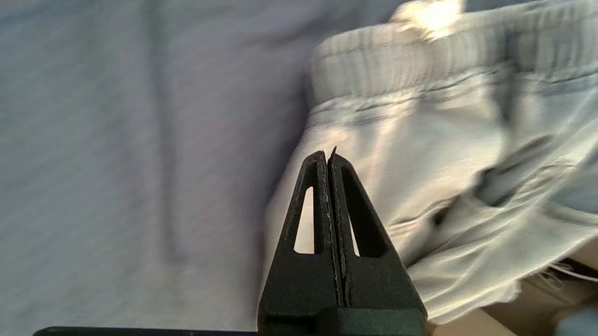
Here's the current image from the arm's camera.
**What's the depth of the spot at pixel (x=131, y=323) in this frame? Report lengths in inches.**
6.8 in

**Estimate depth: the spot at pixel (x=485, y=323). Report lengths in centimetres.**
103.8 cm

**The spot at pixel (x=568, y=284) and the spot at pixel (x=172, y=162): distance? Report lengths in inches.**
55.0 in

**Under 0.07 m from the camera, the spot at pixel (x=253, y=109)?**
no

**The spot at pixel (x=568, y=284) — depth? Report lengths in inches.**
41.3 in

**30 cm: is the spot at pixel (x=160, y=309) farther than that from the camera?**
no

